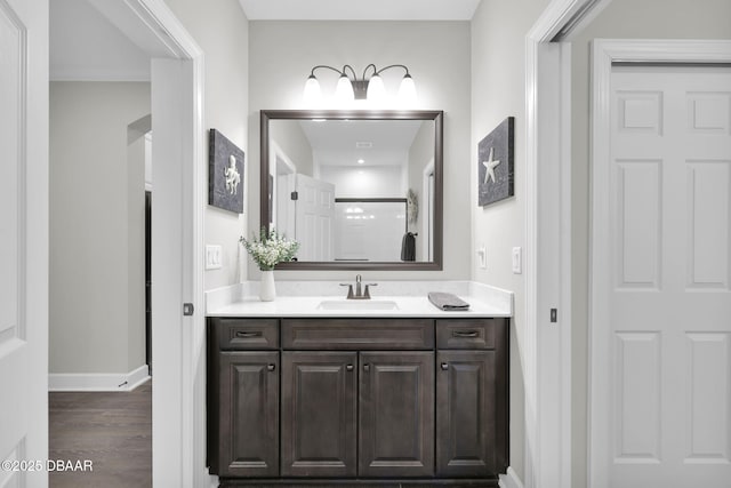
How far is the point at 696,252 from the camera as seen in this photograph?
1.92 meters

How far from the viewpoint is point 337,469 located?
6.70 feet

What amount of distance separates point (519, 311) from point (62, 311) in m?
3.42

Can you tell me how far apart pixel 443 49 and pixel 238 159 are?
1467 mm

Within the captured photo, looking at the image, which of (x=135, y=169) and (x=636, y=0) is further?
(x=135, y=169)

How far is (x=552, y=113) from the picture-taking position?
1.73 metres

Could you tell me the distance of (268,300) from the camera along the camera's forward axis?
2439 mm

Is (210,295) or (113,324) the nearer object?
(210,295)

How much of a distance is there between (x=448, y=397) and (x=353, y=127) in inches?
66.9

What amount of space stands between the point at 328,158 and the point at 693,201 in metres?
1.93

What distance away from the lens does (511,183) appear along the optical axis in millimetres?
2002

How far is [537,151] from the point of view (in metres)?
1.73

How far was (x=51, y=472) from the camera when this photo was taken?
222cm

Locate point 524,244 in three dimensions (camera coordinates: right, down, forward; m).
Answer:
(0.69, 0.00, 1.84)

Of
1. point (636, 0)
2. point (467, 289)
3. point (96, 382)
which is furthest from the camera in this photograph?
point (96, 382)

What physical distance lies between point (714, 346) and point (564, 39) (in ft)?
4.94

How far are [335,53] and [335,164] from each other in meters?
0.71

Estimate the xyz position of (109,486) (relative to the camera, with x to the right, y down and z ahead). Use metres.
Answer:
(-1.26, 1.19, 2.10)

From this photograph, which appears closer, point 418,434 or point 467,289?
point 418,434

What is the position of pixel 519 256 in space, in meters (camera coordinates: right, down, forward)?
(0.68, 0.06, 1.90)

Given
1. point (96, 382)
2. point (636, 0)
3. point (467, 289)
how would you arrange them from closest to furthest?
point (636, 0) < point (467, 289) < point (96, 382)

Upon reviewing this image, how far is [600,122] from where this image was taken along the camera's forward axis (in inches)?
71.8

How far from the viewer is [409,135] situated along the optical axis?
2.74 meters
